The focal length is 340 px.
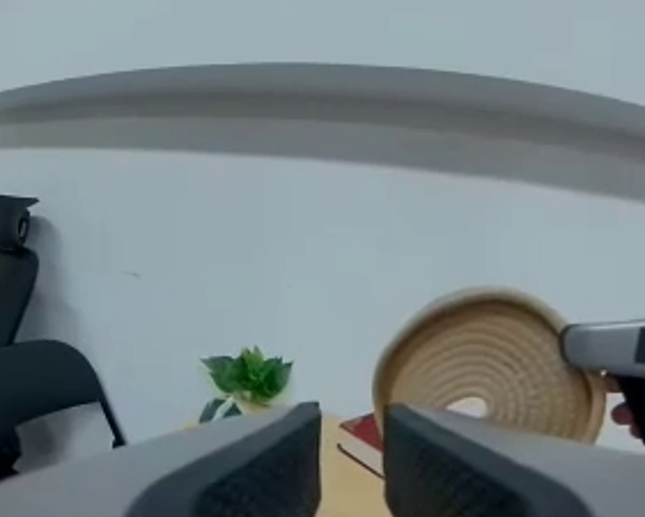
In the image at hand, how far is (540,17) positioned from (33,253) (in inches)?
54.45

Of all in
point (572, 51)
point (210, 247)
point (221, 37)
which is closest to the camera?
point (572, 51)

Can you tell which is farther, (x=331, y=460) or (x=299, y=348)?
(x=299, y=348)

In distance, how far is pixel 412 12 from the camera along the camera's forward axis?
1.921 feet

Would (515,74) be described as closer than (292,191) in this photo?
Yes

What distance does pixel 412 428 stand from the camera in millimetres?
98

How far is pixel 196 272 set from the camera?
865 mm

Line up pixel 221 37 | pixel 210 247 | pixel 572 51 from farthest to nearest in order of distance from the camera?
pixel 210 247, pixel 221 37, pixel 572 51

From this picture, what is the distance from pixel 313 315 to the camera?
80.2 cm

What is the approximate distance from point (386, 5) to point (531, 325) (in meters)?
0.692

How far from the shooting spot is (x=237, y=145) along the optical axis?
0.843 m

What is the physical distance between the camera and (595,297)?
0.669 m

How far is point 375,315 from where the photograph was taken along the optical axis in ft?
2.536

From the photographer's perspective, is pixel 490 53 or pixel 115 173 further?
pixel 115 173

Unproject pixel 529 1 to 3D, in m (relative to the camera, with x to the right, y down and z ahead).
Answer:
(0.419, -0.530, 0.529)

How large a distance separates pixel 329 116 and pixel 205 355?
0.673 metres

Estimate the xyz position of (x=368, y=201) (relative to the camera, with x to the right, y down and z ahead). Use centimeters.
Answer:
(10.4, -13.1, 77.6)

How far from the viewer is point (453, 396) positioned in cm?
21.1

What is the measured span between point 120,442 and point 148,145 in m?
0.863

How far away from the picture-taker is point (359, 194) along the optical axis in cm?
78.0

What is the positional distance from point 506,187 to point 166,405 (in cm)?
103.4

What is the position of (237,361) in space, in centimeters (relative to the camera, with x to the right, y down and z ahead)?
(-20.2, 24.5, 80.2)

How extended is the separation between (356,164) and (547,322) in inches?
25.66
